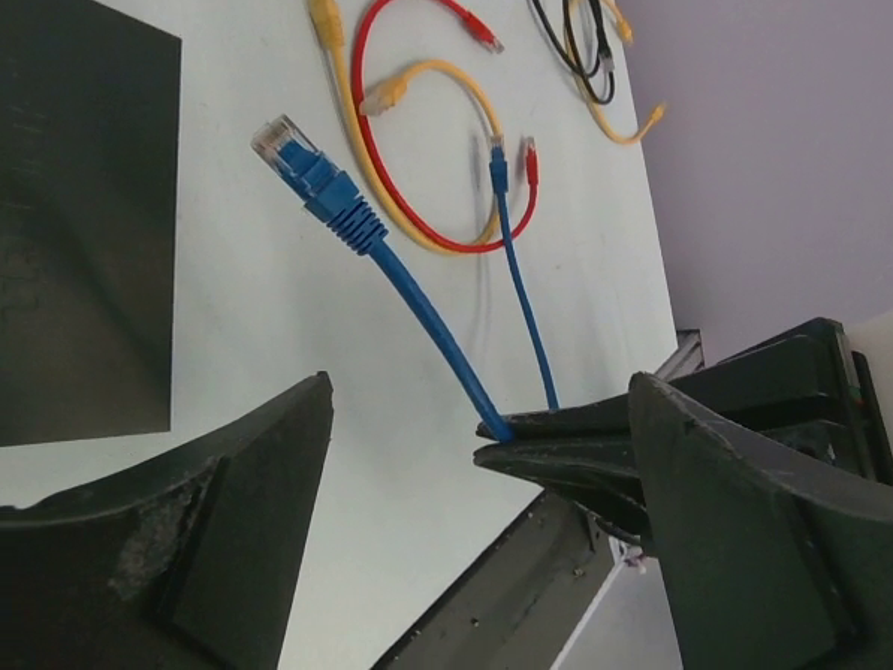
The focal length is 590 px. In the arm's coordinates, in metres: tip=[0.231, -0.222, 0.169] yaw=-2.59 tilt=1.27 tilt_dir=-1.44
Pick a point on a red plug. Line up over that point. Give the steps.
Red plug: at (476, 27)
Going straight down, the gripper lands at: (174, 401)
Error right in the picture ≈ 0.193 m
Error up in the picture ≈ 0.283 m
Picture right, in the arm's axes = (cos(yaw), sin(yaw)) = (cos(-2.59), sin(-2.59)) = (-0.852, -0.524)
Picture up, in the arm's axes = (-sin(yaw), cos(yaw)) = (0.524, -0.852)
Move = error right · picture right + error up · picture up = 0.193 · (-0.852, -0.524) + 0.283 · (0.524, -0.852) = (-0.016, -0.342) m
Goal = tip + move = (0.231, -0.222) + (-0.016, -0.342) = (0.215, -0.564) m
Distance to move = √((-0.016)² + (-0.342)²) = 0.342 m
Lined up already (within 0.02 m)? 0.342 ≥ 0.02, so no
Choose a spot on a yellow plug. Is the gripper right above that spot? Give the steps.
Yellow plug: at (323, 11)
Going straight down, the gripper lands at: (174, 401)
Error right in the picture ≈ 0.055 m
Error up in the picture ≈ 0.213 m
Picture right, in the arm's axes = (cos(yaw), sin(yaw)) = (cos(-2.59), sin(-2.59)) = (-0.852, -0.524)
Picture up, in the arm's axes = (-sin(yaw), cos(yaw)) = (0.524, -0.852)
Move = error right · picture right + error up · picture up = 0.055 · (-0.852, -0.524) + 0.213 · (0.524, -0.852) = (0.065, -0.210) m
Goal = tip + move = (0.231, -0.222) + (0.065, -0.210) = (0.296, -0.432) m
Distance to move = √(0.065² + (-0.210)²) = 0.220 m
Lined up (within 0.02 m)? 0.220 ≥ 0.02, so no
